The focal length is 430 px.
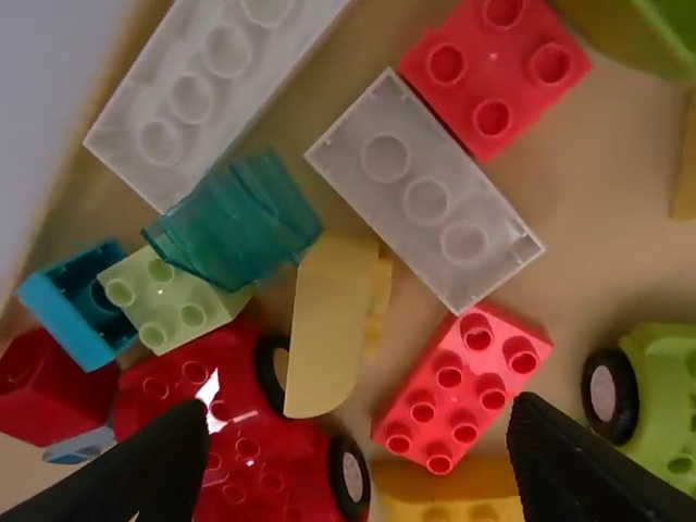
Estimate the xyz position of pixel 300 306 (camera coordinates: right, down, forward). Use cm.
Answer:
(-1.5, 1.1, 11.3)

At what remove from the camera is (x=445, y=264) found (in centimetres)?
12.2

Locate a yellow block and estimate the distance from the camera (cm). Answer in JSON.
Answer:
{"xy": [451, 492], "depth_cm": 15.0}

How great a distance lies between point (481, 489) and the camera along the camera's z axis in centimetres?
14.9

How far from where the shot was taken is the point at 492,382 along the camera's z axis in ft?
0.451

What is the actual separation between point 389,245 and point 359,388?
6.2 centimetres

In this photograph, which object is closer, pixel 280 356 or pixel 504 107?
pixel 504 107

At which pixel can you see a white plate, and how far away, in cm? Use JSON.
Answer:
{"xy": [425, 197], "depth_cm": 11.7}

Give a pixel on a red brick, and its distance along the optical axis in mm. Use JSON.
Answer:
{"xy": [462, 386], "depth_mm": 139}

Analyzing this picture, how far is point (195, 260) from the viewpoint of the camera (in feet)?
0.386

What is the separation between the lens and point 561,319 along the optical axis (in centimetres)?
13.9

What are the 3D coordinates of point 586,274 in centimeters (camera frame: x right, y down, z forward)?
(7.2, 0.3, 13.2)

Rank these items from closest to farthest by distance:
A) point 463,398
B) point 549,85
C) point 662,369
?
point 549,85 → point 662,369 → point 463,398

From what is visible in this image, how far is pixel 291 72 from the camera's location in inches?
4.39

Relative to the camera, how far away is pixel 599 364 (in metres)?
0.134

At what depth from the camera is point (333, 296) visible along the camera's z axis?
0.365 feet

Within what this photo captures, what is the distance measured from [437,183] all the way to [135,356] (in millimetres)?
121

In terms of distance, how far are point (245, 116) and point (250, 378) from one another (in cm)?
7.8

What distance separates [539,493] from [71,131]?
0.164 metres

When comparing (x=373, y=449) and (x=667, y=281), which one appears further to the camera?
(x=373, y=449)
